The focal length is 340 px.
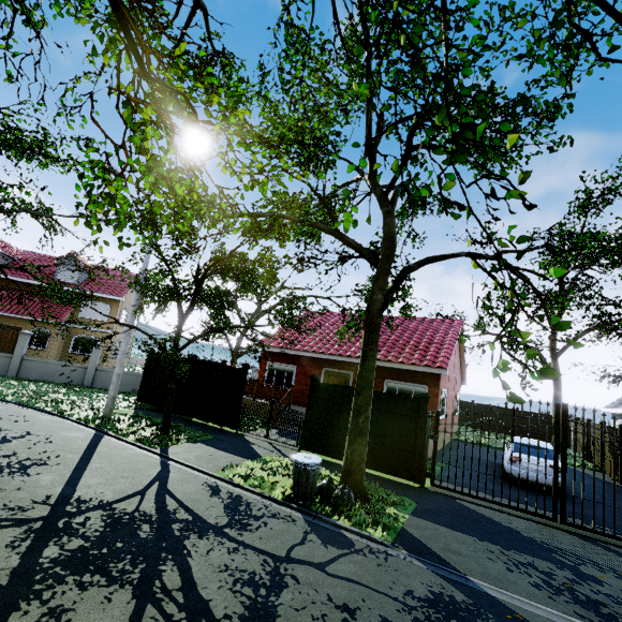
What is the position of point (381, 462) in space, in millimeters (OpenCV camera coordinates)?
(2159, 4679, 10668)

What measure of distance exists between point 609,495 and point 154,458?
606 inches

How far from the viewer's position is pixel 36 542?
463cm

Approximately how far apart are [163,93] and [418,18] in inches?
277

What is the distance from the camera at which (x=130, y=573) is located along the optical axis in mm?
4334

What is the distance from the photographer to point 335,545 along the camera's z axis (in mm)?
6018

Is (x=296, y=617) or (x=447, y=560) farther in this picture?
(x=447, y=560)

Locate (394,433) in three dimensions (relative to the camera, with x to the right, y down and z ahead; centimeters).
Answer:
(256, 379, 1069)

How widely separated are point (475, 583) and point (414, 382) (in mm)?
10799

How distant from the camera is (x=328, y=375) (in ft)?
59.8

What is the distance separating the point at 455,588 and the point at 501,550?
209 cm

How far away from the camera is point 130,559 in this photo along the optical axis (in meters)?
4.61

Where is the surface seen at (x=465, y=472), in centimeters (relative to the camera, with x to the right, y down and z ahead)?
(556, 580, 1250)

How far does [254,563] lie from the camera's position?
5.03 meters

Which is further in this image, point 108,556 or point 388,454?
point 388,454

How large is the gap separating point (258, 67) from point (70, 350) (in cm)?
2920

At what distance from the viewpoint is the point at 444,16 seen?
2.76 metres

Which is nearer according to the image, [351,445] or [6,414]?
[351,445]

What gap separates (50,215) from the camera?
20.5 meters

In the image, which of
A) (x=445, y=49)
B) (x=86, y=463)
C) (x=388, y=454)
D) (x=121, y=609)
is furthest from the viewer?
(x=388, y=454)

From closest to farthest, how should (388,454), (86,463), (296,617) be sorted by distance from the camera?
(296,617) → (86,463) → (388,454)

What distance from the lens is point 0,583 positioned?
3786 millimetres

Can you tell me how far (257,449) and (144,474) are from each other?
4.13 m
